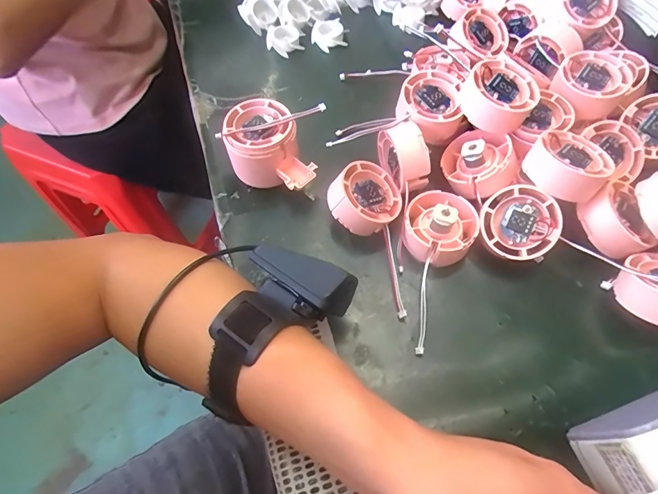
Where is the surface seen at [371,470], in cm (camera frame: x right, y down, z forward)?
(1.9, 10.1, 18.1)

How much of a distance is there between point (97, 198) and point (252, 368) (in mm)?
693

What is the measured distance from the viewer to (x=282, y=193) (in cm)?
34.6

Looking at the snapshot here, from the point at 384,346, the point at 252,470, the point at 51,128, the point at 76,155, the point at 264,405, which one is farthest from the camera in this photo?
the point at 76,155

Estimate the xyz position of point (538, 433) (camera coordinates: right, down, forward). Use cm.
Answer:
(12.9, 11.5, 24.5)

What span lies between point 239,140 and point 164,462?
35.1cm

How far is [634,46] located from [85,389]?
3.917 feet

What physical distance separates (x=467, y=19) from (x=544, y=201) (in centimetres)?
21.5

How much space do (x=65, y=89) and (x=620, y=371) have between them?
67.3 centimetres

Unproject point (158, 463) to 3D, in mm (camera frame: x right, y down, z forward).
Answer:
(-182, 231, 425)

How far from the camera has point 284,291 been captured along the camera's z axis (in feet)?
0.819

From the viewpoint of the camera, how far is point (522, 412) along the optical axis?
25.1 cm

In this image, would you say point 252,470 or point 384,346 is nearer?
point 384,346

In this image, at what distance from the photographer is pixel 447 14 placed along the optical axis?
447 mm

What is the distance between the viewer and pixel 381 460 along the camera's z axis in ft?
0.587

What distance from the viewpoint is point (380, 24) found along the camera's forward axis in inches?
18.20

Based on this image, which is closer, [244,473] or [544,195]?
[544,195]

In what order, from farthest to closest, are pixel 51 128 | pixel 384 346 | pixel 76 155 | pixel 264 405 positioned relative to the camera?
pixel 76 155 → pixel 51 128 → pixel 384 346 → pixel 264 405

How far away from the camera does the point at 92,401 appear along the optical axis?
38.66 inches

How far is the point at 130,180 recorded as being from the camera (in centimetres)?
71.1

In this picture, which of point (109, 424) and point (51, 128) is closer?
point (51, 128)

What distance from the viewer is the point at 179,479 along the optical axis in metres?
0.411

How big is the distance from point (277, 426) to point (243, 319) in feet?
0.197
